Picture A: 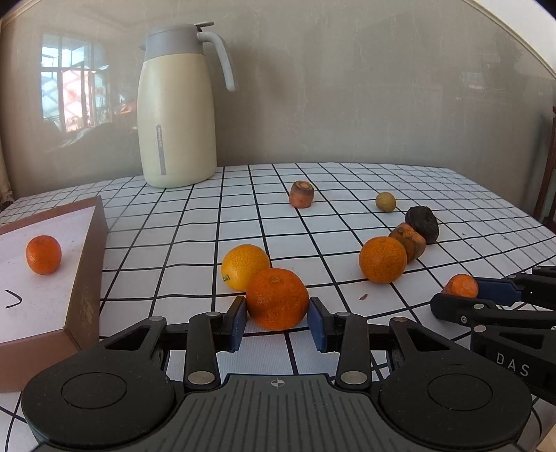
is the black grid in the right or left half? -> left
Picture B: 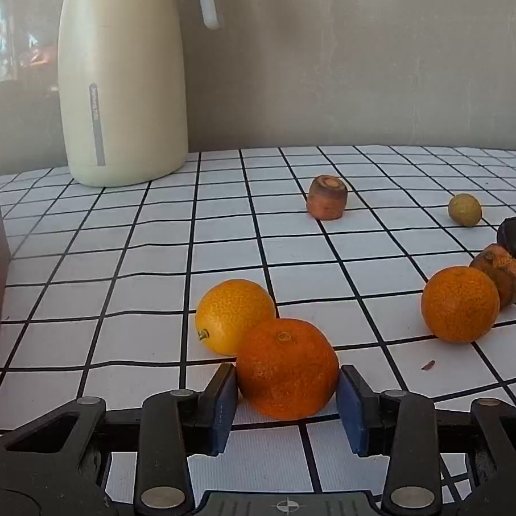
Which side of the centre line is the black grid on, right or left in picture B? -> left
